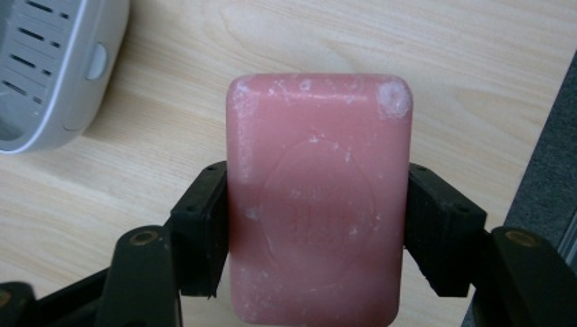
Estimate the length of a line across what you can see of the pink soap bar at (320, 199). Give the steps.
True span ~ 4.7 cm
Endpoints: (229, 199), (404, 199)
Span in pixels = 404 - 229 = 175 px
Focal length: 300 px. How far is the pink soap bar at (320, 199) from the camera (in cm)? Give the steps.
Distance = focal length * true span / span in pixels = 300 * 4.7 / 175 = 8.1 cm
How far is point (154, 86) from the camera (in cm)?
19.6
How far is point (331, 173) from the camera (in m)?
0.075
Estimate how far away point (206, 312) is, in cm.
20.8
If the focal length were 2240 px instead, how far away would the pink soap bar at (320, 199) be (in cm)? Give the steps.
Distance = focal length * true span / span in pixels = 2240 * 4.7 / 175 = 60.2 cm
